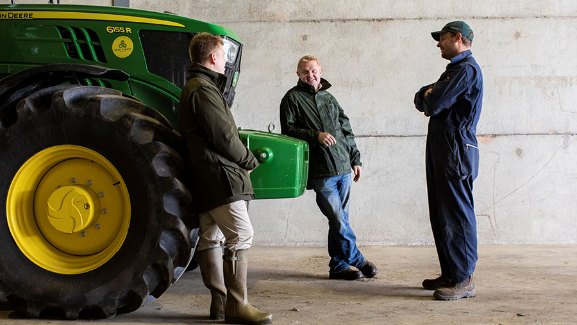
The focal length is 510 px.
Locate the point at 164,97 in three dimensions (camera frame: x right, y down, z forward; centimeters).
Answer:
(-80, -42, 330)

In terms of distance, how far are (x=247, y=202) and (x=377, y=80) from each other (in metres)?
2.07

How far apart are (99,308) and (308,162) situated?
1.71m

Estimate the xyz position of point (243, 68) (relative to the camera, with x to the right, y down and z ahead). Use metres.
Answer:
(-0.49, -1.03, 5.58)

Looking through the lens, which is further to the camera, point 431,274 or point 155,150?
point 431,274

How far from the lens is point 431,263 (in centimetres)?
454

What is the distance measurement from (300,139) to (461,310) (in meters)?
1.59

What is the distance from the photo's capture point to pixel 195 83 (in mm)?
2734

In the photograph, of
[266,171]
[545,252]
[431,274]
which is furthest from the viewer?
[545,252]

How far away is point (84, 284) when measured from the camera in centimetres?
279

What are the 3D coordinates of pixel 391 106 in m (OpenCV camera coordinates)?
(1.10, -0.59, 5.45)

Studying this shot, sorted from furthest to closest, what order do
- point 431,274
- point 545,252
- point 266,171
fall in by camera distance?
point 545,252
point 431,274
point 266,171

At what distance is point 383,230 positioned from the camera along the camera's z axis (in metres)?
5.46

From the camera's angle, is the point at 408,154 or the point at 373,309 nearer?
the point at 373,309

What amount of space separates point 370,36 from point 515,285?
2.93m

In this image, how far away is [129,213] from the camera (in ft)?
9.39

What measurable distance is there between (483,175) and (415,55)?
1456 millimetres

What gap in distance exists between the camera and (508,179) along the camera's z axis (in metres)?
5.39

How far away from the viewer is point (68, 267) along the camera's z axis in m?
2.89

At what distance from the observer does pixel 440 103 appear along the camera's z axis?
131 inches

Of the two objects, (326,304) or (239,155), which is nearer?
(239,155)

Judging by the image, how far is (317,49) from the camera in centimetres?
549

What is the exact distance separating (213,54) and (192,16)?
301cm
